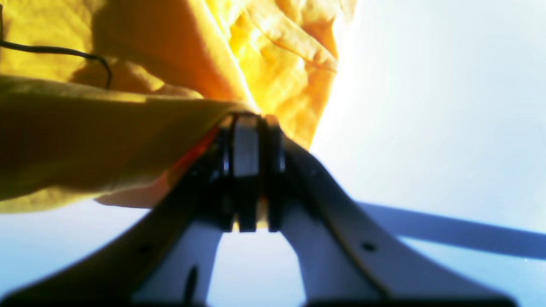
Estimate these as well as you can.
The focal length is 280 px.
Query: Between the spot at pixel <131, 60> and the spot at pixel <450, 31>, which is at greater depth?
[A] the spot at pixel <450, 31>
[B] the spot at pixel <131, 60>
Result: A
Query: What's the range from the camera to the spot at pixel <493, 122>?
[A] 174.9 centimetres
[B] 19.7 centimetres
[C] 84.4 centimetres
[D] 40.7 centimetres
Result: B
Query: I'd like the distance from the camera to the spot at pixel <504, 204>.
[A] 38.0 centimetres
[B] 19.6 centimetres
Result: B
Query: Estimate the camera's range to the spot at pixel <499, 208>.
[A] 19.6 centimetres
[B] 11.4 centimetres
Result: A
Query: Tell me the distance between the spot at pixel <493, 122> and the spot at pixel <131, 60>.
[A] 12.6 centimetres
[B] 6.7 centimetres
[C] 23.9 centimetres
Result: C
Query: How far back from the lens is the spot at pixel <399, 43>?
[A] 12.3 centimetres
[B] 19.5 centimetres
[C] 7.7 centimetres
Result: B
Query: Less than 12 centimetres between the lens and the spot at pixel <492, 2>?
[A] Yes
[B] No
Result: B
